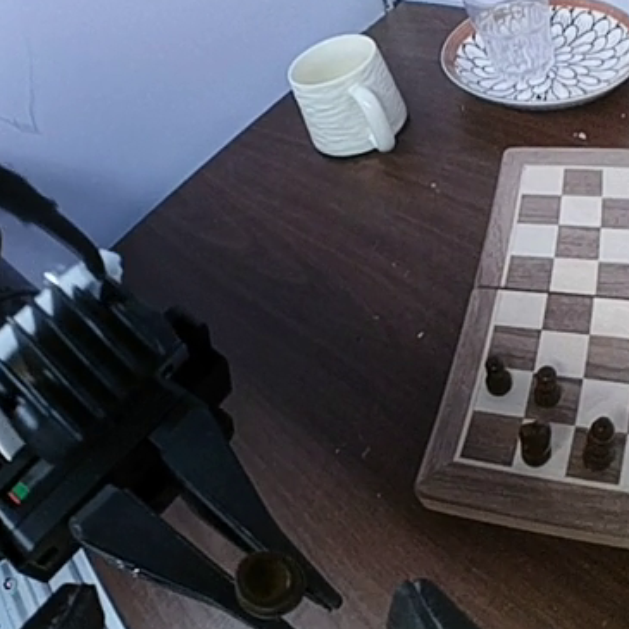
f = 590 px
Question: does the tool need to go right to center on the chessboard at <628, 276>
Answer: yes

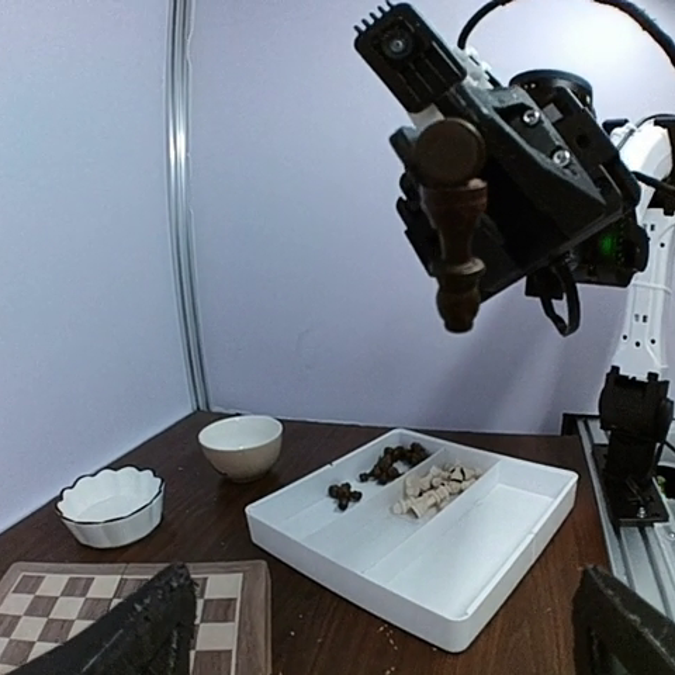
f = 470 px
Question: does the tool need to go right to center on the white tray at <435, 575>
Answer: yes

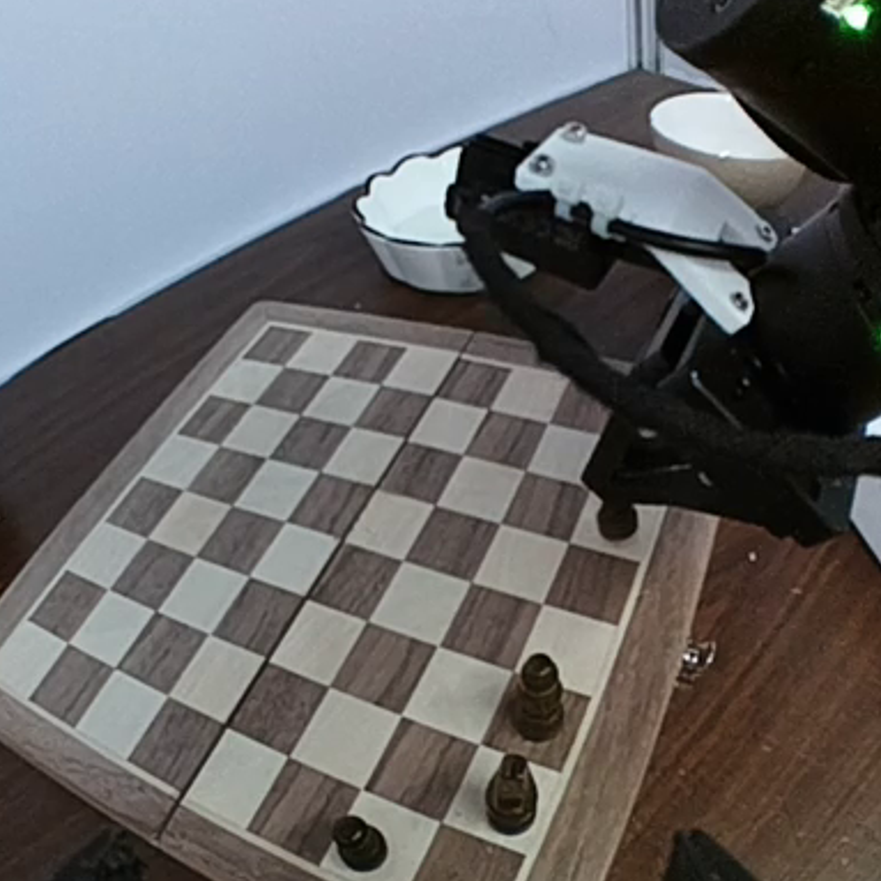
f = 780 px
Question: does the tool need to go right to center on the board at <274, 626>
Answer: no

